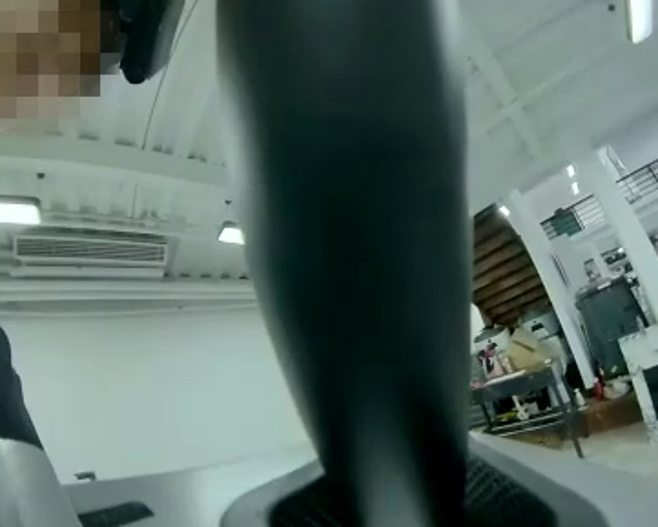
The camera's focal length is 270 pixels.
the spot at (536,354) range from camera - 1.947 meters
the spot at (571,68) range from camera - 1.243 meters
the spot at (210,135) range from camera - 1.751 meters
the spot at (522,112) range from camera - 1.646 meters
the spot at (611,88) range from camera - 1.472 meters
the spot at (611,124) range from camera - 1.580 meters
